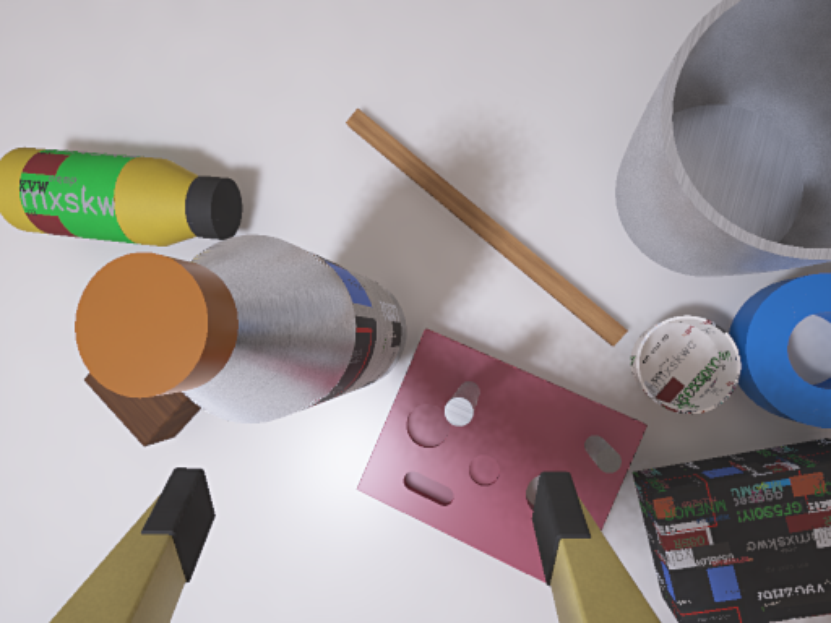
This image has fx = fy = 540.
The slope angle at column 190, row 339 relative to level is 0 degrees.
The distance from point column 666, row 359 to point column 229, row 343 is 202 mm.
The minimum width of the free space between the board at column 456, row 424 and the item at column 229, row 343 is 7 mm.
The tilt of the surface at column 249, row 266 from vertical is 25 degrees.
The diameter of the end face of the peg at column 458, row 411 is 10 mm.
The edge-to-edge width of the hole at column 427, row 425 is 20 mm.
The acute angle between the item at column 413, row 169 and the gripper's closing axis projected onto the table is 41 degrees.
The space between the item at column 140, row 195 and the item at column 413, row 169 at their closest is 62 mm.
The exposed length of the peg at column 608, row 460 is 30 mm.
